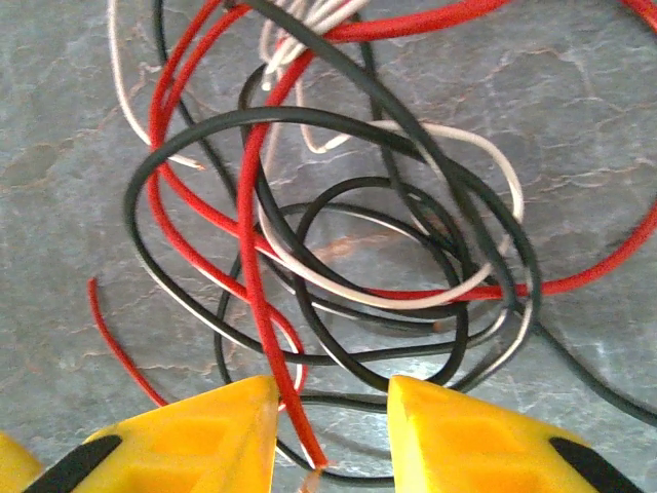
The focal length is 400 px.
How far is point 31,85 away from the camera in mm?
189

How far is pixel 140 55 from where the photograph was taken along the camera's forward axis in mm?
161

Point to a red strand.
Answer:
(253,269)

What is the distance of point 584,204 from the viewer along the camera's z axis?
108mm

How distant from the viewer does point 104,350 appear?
0.196 metres

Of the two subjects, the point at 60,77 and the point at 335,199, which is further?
the point at 60,77

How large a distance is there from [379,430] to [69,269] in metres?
0.166

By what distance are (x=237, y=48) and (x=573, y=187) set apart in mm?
119

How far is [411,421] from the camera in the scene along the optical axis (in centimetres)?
6.9

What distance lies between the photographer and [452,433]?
69 millimetres

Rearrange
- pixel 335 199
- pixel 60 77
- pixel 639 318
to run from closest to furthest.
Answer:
1. pixel 639 318
2. pixel 335 199
3. pixel 60 77

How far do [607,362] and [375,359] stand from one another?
0.221ft

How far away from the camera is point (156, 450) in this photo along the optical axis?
0.202ft

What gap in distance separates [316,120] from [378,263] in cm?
6.4

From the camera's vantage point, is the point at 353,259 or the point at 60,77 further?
the point at 60,77

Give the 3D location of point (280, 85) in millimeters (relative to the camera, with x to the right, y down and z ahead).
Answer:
(-11, -33, 83)

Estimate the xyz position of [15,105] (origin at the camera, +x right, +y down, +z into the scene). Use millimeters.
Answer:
(-155, -68, 195)

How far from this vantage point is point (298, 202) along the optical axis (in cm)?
14.2
